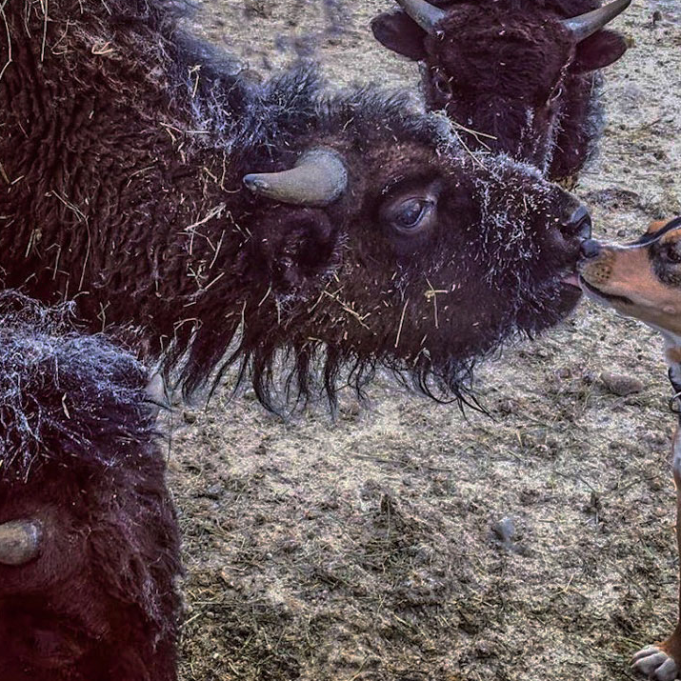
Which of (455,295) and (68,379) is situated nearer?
(68,379)

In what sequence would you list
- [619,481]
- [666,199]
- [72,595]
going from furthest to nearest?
[666,199]
[619,481]
[72,595]

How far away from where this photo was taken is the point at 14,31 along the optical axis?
3.03 metres

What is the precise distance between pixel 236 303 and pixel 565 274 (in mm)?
1122

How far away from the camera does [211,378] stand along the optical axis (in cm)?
485

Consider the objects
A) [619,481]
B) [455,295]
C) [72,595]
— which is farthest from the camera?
[619,481]

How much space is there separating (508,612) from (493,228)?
1367 mm

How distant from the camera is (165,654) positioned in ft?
8.72

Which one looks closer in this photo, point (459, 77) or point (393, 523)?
point (393, 523)

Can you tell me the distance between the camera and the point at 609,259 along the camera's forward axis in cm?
317

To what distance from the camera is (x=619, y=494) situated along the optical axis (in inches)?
165

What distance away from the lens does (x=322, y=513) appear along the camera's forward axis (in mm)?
4161

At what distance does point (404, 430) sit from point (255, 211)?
5.37ft

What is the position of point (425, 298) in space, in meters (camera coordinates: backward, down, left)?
(-3.54, -0.14, -0.29)

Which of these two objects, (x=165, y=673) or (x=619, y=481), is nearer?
(x=165, y=673)

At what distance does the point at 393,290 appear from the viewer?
11.4 ft

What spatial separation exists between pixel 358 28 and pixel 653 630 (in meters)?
5.15

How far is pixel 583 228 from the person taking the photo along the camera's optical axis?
11.5 ft

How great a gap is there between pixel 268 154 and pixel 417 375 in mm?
1020

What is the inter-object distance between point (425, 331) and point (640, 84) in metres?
4.09

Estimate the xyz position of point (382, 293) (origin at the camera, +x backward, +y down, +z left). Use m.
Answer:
(-3.48, -0.15, -0.14)

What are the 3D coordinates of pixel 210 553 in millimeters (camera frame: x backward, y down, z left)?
(-3994, 808, 490)

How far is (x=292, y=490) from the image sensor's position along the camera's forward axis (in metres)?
4.28
